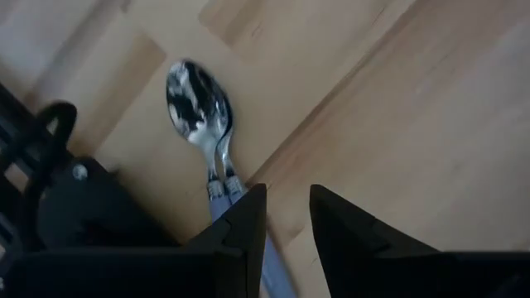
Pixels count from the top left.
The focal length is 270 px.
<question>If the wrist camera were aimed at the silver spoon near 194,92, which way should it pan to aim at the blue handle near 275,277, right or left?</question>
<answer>Right.</answer>
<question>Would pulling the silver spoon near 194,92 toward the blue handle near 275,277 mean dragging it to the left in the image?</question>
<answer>No.</answer>
